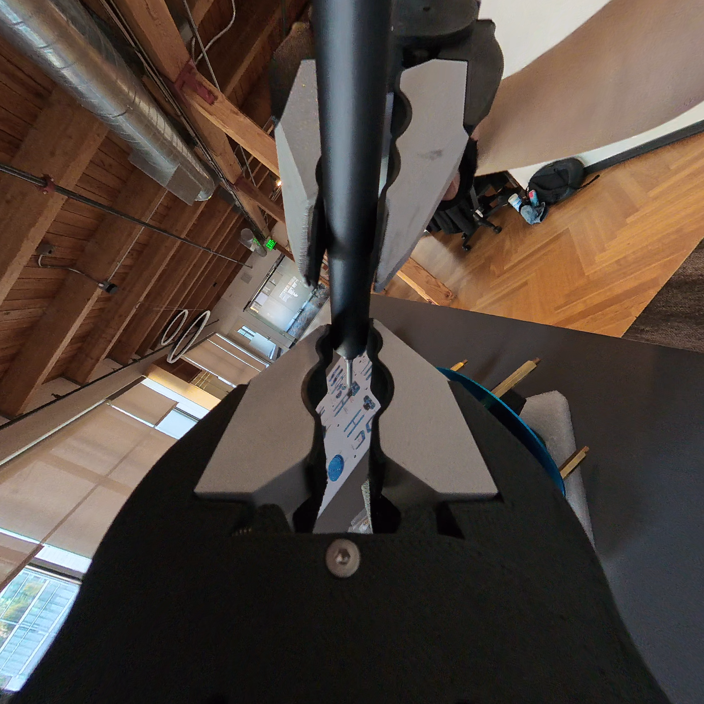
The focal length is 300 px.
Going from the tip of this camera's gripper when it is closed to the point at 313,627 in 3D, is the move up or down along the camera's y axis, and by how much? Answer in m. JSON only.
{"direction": "down", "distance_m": 0.054}

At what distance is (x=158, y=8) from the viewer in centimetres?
170.7

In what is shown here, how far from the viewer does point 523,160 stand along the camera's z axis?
0.240 m

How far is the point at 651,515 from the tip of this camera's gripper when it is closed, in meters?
0.192

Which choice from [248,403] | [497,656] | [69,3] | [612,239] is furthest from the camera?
[612,239]

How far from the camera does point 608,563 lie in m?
0.162

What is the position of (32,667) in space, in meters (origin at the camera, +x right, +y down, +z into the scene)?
(-2.517, 2.482, 2.324)

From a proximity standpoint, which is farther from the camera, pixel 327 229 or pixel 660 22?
pixel 660 22

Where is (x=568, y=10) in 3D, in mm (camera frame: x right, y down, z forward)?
(1214, -1910, 1653)

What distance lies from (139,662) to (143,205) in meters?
4.334

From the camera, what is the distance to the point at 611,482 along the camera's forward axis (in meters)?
0.181

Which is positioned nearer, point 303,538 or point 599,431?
point 303,538

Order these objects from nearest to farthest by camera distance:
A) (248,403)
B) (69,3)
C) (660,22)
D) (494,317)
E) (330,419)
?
(248,403) → (660,22) → (494,317) → (330,419) → (69,3)

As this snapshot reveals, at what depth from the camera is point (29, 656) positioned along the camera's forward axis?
2.358 meters

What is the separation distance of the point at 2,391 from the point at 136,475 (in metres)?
1.773

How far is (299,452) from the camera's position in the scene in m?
0.072

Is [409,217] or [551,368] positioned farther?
[551,368]

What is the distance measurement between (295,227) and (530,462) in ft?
0.315

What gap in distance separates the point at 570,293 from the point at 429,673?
2.279m

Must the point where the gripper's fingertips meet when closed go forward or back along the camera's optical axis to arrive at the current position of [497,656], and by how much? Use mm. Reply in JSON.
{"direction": "back", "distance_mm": 113}

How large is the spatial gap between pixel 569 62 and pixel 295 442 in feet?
0.994

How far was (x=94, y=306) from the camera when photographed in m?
4.184

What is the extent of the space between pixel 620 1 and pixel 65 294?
468.0 centimetres

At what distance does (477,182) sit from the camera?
3014 mm

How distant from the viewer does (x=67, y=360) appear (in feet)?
14.493

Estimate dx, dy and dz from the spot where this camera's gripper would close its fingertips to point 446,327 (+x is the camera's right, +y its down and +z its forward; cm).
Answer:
(14.4, -2.3, 29.6)

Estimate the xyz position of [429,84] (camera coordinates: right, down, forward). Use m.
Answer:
(0.030, -0.103, 0.114)
